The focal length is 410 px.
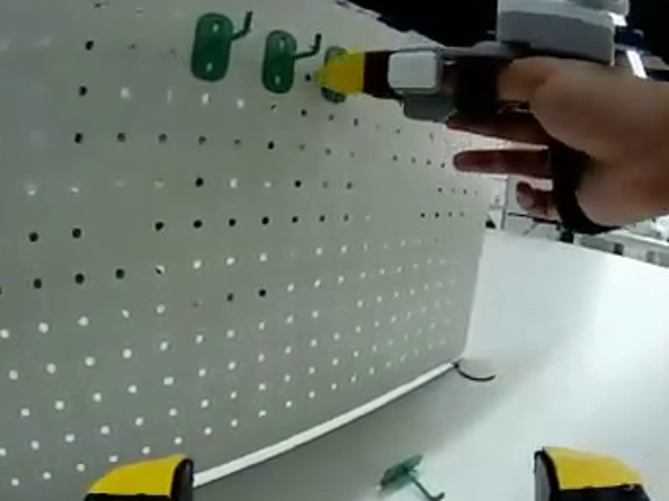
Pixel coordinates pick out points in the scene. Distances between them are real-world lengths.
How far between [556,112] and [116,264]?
245 millimetres

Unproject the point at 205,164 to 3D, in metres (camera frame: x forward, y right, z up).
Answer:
(0.244, -0.080, 0.053)

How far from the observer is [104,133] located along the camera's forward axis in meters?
0.197

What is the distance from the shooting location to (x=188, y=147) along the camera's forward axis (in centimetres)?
23.3

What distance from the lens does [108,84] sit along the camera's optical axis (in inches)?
7.49

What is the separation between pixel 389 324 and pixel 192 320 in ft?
0.689

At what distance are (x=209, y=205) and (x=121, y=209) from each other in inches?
2.28

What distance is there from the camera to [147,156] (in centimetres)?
21.7

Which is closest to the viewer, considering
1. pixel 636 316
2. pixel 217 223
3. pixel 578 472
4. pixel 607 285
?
pixel 578 472

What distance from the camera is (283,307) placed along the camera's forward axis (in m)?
0.310

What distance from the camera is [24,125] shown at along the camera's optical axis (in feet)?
0.537

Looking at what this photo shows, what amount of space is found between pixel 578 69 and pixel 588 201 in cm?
6.7

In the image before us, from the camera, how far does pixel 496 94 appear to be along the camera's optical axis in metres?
0.191

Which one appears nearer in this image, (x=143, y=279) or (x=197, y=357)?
(x=143, y=279)

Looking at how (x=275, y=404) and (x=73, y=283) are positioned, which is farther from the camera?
(x=275, y=404)

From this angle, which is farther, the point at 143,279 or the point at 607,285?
the point at 607,285

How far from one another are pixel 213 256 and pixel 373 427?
242mm

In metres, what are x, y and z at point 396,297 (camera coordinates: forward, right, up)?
(0.403, 0.061, -0.046)

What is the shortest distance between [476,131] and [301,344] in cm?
21.0

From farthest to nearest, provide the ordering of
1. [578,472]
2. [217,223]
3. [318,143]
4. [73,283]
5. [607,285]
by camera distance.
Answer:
[607,285], [318,143], [217,223], [73,283], [578,472]

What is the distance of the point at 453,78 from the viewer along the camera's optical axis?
0.200 metres

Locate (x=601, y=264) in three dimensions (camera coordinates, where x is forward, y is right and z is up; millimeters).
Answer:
(1334, 1013, -43)

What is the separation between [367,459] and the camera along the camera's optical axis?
33.5 centimetres
